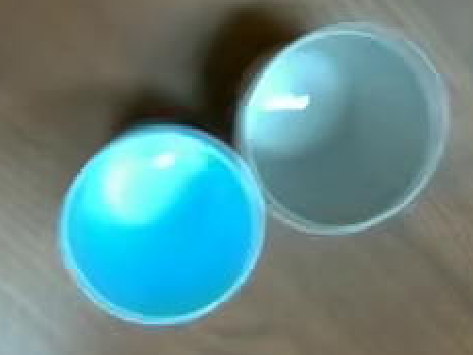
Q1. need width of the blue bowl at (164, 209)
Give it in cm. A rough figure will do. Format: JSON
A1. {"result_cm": 8}

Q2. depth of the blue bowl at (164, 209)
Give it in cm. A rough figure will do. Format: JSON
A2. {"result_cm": 27}

